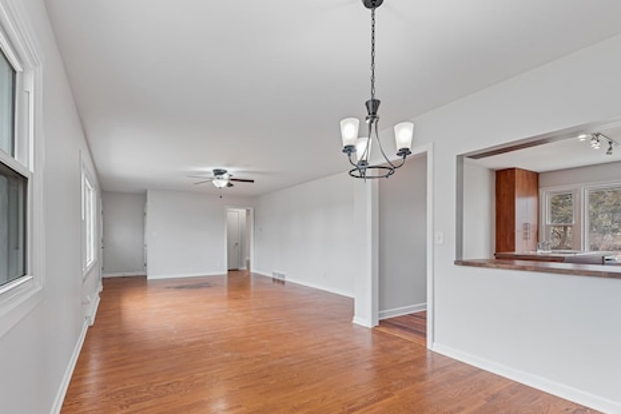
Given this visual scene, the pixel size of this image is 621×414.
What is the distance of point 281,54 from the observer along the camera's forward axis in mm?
2529

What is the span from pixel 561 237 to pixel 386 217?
3765mm

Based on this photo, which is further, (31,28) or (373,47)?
(373,47)

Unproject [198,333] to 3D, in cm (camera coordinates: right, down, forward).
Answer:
(-133, 150, 396)

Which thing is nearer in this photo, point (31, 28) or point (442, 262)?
point (31, 28)

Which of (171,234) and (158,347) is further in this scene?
(171,234)

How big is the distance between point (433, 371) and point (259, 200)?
779 centimetres

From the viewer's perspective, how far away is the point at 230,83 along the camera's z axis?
2.96 metres

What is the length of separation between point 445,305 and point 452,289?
0.18 metres

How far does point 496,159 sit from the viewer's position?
535cm

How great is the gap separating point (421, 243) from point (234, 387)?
367 centimetres

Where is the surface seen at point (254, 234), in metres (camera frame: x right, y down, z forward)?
(-1.68, 0.84, 10.23)

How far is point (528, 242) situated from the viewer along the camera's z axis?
625 cm

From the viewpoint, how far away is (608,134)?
434cm

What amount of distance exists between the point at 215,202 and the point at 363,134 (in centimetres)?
632

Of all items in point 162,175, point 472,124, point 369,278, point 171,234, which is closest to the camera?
point 472,124

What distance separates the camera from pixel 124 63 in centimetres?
260

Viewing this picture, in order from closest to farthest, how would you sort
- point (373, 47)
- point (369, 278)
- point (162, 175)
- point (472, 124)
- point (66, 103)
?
point (373, 47) < point (66, 103) < point (472, 124) < point (369, 278) < point (162, 175)

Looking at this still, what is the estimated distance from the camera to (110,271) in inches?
357

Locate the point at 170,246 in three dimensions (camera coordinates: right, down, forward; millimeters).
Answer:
(-3705, 1057, 8939)

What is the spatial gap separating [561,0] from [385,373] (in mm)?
2781

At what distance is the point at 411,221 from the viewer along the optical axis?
5210mm

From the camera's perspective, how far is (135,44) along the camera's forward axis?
7.75ft
